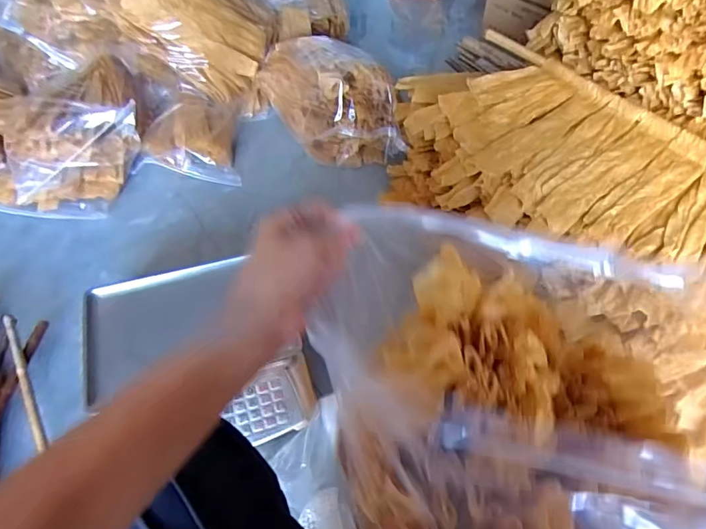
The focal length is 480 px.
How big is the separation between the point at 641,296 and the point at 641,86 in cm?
51.4

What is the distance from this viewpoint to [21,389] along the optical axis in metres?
0.83

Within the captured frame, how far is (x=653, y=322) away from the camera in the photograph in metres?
0.74

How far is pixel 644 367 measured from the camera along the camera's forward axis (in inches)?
29.40

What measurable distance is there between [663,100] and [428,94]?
49.8 centimetres

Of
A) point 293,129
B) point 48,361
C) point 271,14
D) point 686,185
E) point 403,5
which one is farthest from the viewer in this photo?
point 403,5

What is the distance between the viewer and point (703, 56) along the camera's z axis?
0.86 meters

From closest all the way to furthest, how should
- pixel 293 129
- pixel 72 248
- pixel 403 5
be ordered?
1. pixel 72 248
2. pixel 293 129
3. pixel 403 5

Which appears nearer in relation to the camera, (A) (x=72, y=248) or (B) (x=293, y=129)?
(A) (x=72, y=248)

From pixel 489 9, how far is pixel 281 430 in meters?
1.45

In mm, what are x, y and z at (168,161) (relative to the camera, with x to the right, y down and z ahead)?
(-419, -237, 1149)

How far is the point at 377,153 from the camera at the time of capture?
123.2 cm

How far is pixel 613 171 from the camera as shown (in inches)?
33.38

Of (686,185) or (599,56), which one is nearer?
(686,185)

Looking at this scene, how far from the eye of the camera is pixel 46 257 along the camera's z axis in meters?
1.02

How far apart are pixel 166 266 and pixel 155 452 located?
0.88 m

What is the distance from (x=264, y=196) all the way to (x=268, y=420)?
594 mm

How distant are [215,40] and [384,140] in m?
0.47

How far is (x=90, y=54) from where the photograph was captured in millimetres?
1209

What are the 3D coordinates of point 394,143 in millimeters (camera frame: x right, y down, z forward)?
(109, -310, 1220)

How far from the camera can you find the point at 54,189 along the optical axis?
3.528 feet

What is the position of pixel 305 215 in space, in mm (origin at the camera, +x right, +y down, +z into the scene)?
(-34, -37, 365)

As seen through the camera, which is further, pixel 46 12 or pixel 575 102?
pixel 46 12
